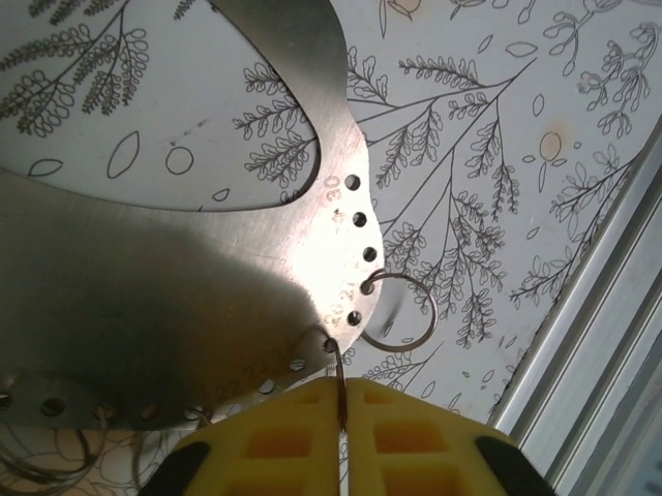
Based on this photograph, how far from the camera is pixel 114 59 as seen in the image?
82mm

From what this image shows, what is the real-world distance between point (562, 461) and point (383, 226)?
0.129m

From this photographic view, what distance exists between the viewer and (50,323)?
0.283 feet

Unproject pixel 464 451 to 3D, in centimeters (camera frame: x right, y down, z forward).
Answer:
(2.0, 3.1, 6.1)

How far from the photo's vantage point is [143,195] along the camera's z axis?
0.089 metres

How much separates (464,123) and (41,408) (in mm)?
126

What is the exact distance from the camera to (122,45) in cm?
8.2

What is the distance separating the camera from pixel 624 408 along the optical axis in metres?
0.167

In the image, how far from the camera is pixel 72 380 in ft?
0.292

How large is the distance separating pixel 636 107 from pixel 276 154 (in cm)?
12.7

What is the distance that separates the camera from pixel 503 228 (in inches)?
4.97

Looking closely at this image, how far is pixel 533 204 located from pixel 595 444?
0.364 ft

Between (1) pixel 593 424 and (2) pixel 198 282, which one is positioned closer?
(2) pixel 198 282

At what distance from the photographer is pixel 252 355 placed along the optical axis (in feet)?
0.336

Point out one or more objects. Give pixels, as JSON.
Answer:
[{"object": "hoop", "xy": [434, 311]}]

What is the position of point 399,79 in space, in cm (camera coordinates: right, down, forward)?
(1.7, -4.4, 10.5)

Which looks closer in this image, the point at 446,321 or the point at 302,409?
the point at 302,409

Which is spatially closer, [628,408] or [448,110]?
[448,110]
